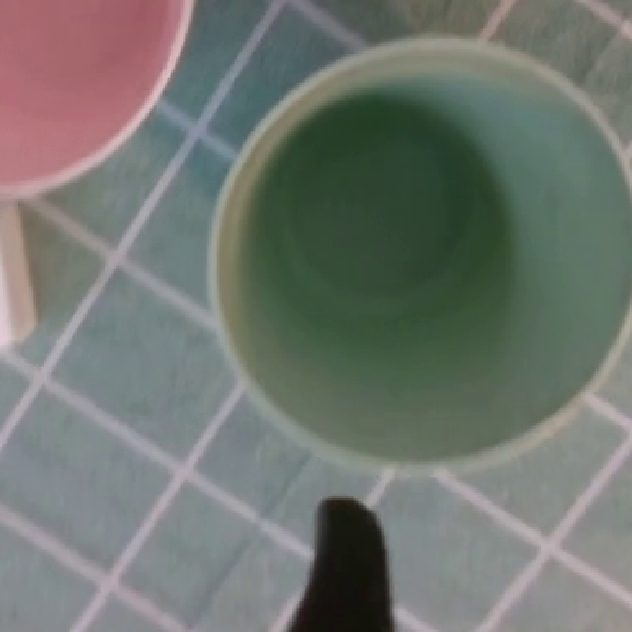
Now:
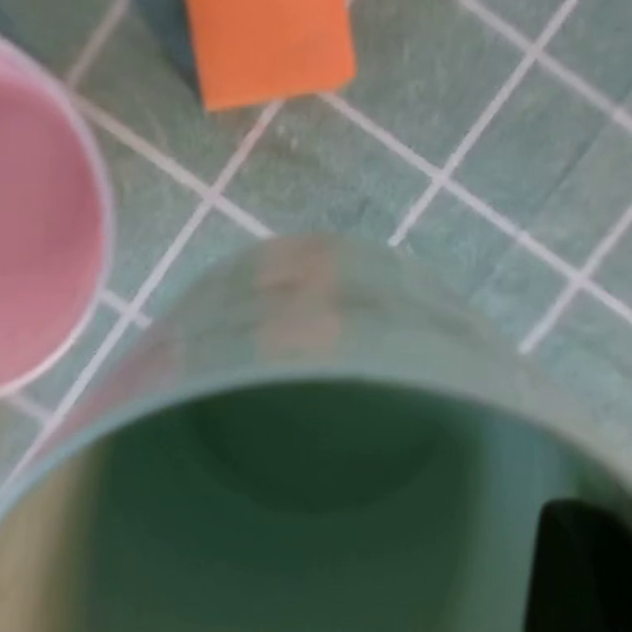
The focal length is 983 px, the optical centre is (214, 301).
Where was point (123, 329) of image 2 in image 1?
[188, 149]
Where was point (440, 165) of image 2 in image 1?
out of view
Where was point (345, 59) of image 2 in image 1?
out of view
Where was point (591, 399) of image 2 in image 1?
out of view
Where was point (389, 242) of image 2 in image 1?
[479, 39]
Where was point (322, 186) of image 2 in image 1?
out of view
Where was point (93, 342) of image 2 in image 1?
[158, 166]
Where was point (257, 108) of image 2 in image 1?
out of view
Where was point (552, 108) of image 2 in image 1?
out of view
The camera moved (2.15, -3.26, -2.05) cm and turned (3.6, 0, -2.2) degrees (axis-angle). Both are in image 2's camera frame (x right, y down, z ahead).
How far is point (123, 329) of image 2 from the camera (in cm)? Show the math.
Match in image 1: (188, 149)
Lens distortion: small
Without the rotation = (188, 149) rotated by (-3.6, 0, 2.2) degrees = (193, 211)
Shift in y = 211 − 329 = -118 px
Pixels from centre = 211 − 301 = -90 px
Depth = (focal length × move down − pixels from centre × move ahead) / shift = (983 × (-3.26) − (-90) × (-2.05)) / (-118) = (-3204.58 − 184.5) / (-118) = -3389.08 / (-118) = 28.7 cm
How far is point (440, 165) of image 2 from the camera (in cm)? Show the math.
Match in image 1: out of view, so can't triangulate
Estimated depth ≈ 27.9 cm
